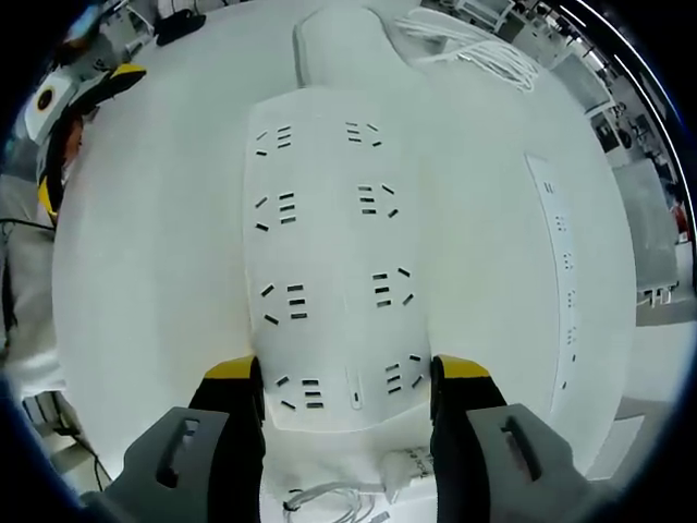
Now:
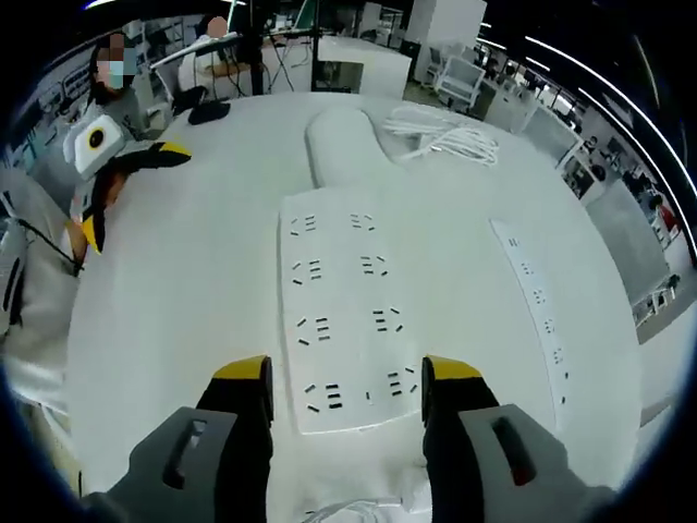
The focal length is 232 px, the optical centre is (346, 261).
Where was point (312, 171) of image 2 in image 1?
[298, 72]
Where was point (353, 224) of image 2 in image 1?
[349, 137]
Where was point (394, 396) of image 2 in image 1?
[392, 393]
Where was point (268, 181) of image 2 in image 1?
[240, 87]
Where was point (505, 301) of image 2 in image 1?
[535, 260]
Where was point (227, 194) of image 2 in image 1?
[188, 112]
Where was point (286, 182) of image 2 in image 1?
[264, 86]
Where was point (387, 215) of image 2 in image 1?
[399, 125]
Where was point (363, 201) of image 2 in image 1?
[366, 104]
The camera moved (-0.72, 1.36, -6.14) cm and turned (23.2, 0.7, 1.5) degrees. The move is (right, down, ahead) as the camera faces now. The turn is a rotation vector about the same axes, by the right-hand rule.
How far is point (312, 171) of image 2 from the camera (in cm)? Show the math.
Match in image 1: (298, 72)
Lens distortion: too large to triangulate
Estimated depth ≈ 28.0 cm
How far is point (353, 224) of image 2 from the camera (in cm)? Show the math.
Match in image 1: (349, 137)
Lens distortion: too large to triangulate
Estimated depth ≈ 20.0 cm
